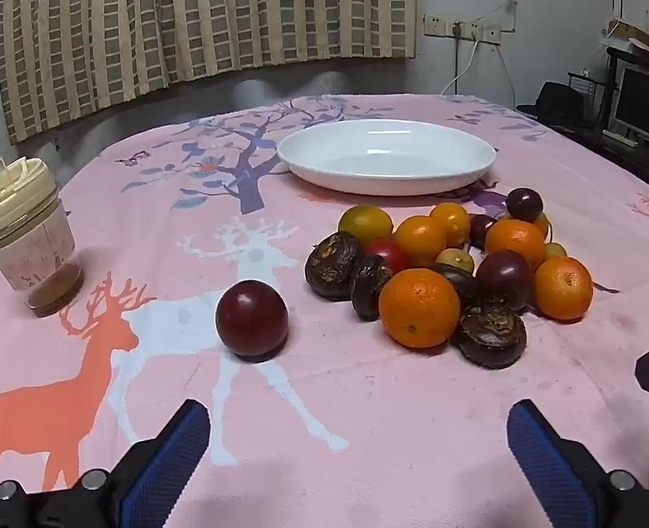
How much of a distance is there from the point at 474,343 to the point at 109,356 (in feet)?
0.724

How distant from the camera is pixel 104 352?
204 millimetres

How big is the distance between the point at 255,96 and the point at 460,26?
809mm

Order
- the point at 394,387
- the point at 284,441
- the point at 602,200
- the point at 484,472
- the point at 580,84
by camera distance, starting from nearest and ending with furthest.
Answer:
the point at 484,472
the point at 284,441
the point at 394,387
the point at 602,200
the point at 580,84

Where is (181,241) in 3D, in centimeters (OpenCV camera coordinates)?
(-13.0, -2.2, 31.1)

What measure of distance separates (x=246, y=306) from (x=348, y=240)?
8.3 centimetres

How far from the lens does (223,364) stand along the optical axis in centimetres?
19.3

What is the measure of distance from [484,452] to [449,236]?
0.163 m

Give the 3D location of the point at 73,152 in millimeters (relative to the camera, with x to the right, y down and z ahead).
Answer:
(-908, -425, 1037)

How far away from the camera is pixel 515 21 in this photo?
108.9 cm

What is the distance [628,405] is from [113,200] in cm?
54.9

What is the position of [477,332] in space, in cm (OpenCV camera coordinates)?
(8.0, 3.5, 17.5)

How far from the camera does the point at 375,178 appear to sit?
0.308 m

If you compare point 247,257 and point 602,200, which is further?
point 602,200

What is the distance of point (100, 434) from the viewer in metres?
0.154

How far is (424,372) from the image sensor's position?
0.584 feet

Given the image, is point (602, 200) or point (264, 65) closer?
point (602, 200)

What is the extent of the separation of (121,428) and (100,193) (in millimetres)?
404

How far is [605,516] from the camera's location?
44 millimetres

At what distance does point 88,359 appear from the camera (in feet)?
0.655

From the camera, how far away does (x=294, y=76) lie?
3.664 feet

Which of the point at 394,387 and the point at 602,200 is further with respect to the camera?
the point at 602,200

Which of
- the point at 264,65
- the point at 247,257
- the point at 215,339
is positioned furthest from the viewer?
the point at 264,65
